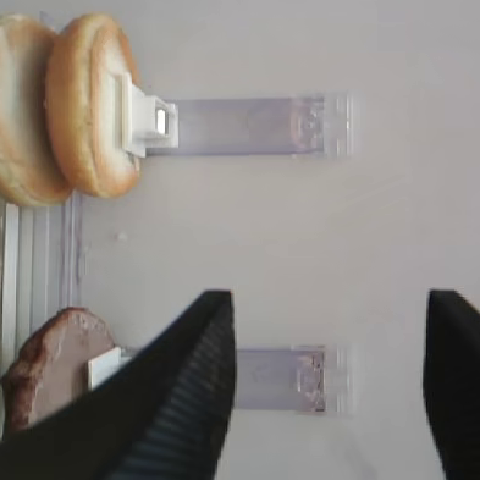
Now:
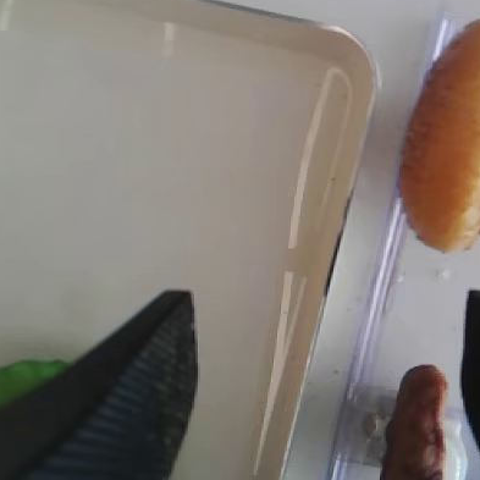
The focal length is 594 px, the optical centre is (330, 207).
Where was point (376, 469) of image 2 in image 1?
hidden
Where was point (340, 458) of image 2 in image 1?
hidden
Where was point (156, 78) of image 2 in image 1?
out of view
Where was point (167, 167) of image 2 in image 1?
out of view
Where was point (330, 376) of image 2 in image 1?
hidden
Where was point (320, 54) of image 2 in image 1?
out of view
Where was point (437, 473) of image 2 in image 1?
[33, 383]
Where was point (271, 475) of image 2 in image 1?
hidden
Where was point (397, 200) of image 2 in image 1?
hidden
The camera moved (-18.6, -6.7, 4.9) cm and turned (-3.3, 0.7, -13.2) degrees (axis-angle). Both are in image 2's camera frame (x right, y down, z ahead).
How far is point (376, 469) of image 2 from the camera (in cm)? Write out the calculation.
In image 1: hidden, so can't triangulate
Depth by eye ≈ 30.7 cm
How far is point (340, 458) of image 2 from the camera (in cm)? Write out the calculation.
In image 1: hidden, so can't triangulate
Depth by eye ≈ 30.8 cm
